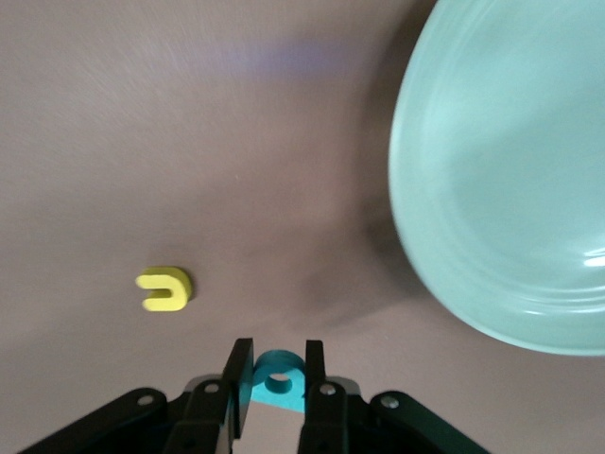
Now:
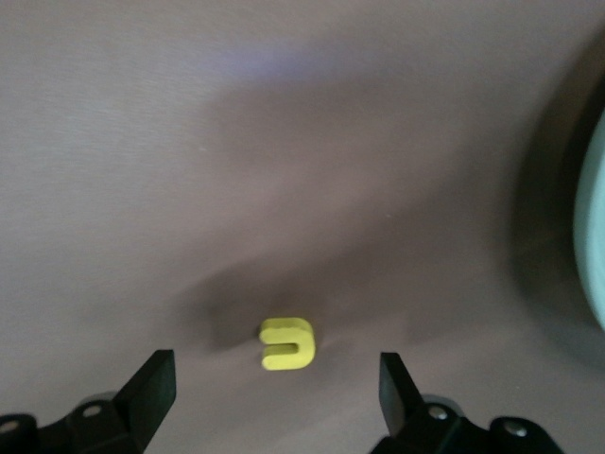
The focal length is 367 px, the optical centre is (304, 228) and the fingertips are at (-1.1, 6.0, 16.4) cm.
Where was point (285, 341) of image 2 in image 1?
[159, 287]
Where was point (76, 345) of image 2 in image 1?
out of view
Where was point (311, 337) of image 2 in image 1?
[182, 284]
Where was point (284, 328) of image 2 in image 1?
[157, 275]
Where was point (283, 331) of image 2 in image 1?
[156, 278]
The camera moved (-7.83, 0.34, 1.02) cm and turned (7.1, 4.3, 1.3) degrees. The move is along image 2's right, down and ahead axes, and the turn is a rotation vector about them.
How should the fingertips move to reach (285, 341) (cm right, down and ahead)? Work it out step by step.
Same point in image 1: (159, 287)
Lens distortion: small
Corrected for the turn = (159, 287) rotated by (-7.1, -4.3, -1.3) degrees = (123, 342)
Parallax in x = 123 - 285 = -162 px
Pixels from centre = 123 - 304 = -181 px
Depth = (focal length · move right - pixels from centre · move ahead) / parallax = (367 · (-7.83) - (-181) · 1.02) / (-162) = (-2873.61 - (-184.62)) / (-162) = -2688.99 / (-162) = 16.6 cm
Right of the camera = (x - centre x) · depth / focal length = (285 - 304) · 16.6 / 367 = -0.9 cm
Down from the camera = (y - centre y) · depth / focal length = (341 - 228) · 16.6 / 367 = 5.1 cm
From the fingertips = (right, down, depth) - fingertips = (-0.9, 5.1, 16.6) - (-1.1, 6.0, 16.4) = (0.2, -0.9, 0.2) cm
Between the fingers? yes
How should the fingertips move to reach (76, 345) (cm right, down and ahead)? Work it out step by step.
Same point in image 1: out of view, so can't triangulate
Depth by eye ≈ 17.1 cm
Right of the camera ≈ -10.8 cm
Down from the camera ≈ 5.5 cm
From the fingertips = (right, down, depth) - fingertips = (-10.8, 5.5, 17.1) - (-1.1, 6.0, 16.4) = (-9.7, -0.5, 0.7) cm
Between the fingers? no
